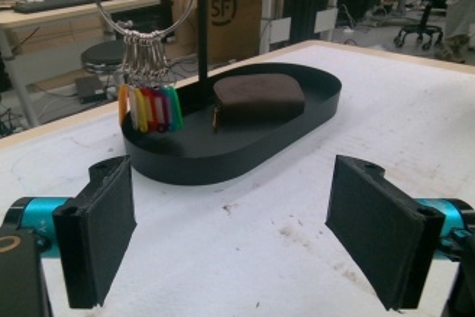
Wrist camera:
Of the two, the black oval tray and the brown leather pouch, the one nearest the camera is the black oval tray.
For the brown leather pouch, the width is 10.3 cm.
